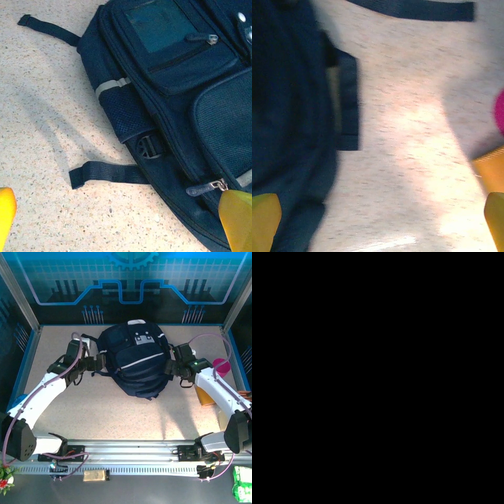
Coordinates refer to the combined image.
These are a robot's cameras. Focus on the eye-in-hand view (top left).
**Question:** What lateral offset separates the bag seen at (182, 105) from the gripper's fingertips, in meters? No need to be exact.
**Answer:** Right 0.08 meters

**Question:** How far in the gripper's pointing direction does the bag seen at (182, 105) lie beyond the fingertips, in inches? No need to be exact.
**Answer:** 6 inches

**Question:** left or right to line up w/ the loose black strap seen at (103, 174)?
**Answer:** Left

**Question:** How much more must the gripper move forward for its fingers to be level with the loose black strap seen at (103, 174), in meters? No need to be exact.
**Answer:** 0.14 meters

